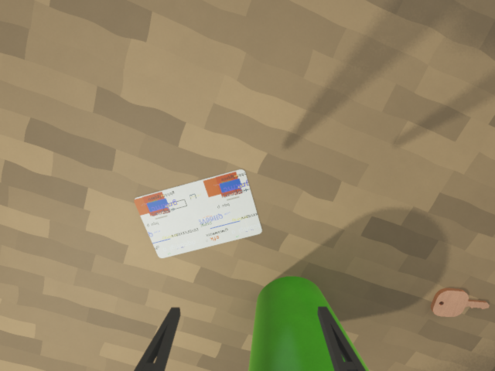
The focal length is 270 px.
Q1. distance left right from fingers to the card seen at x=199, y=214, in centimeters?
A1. left 4

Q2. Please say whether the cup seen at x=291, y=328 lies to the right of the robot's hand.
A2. Yes

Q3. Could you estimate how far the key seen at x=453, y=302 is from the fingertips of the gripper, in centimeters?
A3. 21

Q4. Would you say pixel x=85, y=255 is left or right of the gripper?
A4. left

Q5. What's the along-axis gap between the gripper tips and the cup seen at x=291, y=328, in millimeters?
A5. 33

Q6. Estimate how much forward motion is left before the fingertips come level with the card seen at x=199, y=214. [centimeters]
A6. 9

